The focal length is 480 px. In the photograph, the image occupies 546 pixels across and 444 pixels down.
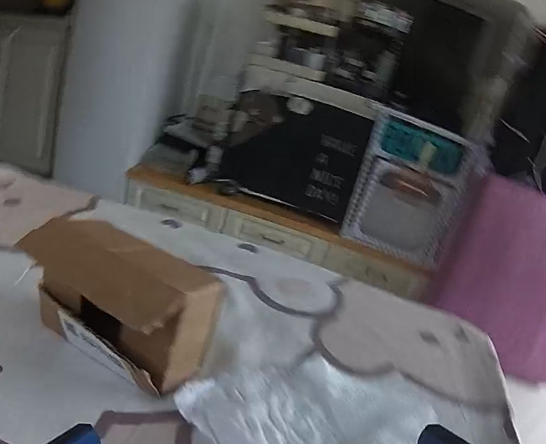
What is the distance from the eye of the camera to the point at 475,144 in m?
1.814

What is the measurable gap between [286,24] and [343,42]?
0.831ft

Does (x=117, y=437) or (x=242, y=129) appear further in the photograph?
(x=242, y=129)

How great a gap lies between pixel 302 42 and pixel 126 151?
3.041 ft

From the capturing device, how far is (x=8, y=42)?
207.9cm

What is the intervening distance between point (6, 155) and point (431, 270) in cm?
221.6

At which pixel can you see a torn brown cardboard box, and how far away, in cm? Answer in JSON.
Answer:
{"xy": [126, 296], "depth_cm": 29.0}

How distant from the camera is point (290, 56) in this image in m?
1.994

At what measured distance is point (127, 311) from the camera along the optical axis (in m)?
0.281

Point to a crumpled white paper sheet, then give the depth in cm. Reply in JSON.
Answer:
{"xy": [305, 434], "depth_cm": 32.8}

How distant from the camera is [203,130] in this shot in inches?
94.01

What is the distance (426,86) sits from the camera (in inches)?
85.96

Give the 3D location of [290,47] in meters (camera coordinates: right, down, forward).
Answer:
(0.079, -0.759, 1.984)

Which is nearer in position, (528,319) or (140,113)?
(528,319)

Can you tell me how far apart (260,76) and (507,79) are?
1.016 meters

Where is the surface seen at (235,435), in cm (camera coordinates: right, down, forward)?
(-2.6, 14.7, 30.8)

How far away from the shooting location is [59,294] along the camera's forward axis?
339 mm

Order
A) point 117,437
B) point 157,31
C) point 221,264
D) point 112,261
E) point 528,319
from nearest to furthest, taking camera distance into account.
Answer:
point 117,437 < point 112,261 < point 221,264 < point 528,319 < point 157,31

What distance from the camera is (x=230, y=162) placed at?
85.65 inches
